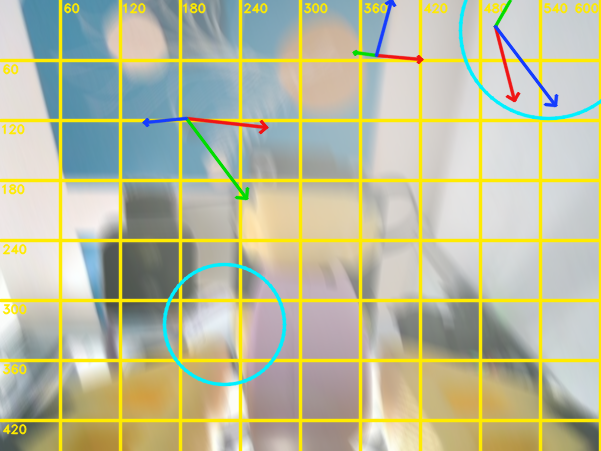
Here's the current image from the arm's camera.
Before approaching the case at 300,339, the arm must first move 0.1 cm left and 1.5 cm up.
